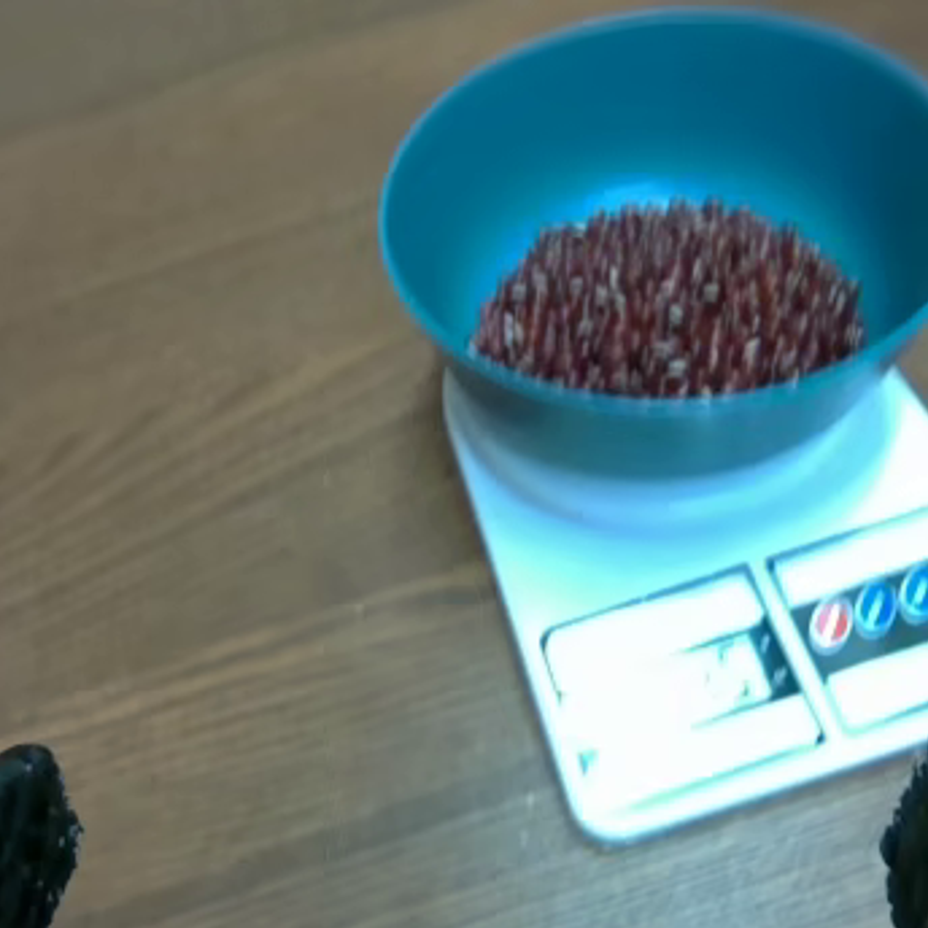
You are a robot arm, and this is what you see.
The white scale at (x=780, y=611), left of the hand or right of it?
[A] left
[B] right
[B]
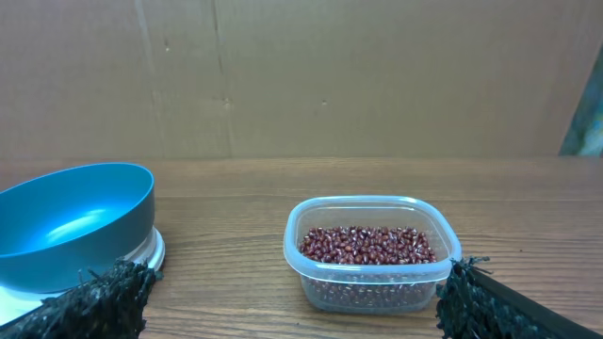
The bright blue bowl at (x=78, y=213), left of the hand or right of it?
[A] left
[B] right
[A]
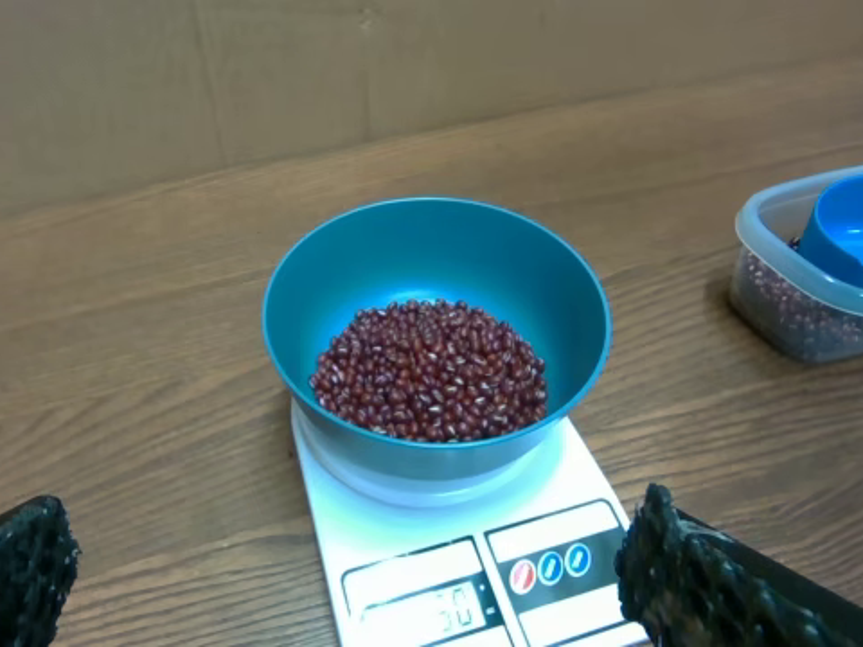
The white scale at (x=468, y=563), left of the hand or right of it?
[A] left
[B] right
[B]
